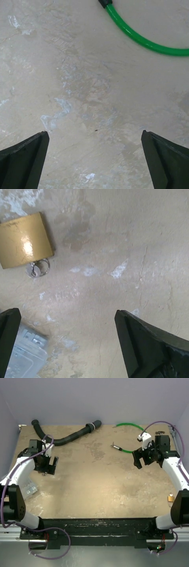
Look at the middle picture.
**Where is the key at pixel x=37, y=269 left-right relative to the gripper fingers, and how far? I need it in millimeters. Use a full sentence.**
The lateral move that lines the hand up with the key at pixel x=37, y=269 is 40 mm left.

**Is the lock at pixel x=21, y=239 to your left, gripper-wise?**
yes

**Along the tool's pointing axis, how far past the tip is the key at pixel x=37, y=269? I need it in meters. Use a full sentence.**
The fingertips would draw even with the key at pixel x=37, y=269 after a forward move of 0.075 m.

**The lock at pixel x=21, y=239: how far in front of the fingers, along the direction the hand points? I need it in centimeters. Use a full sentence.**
Along the gripper's pointing direction, the lock at pixel x=21, y=239 lies ahead of the fingertips by 8.5 cm.

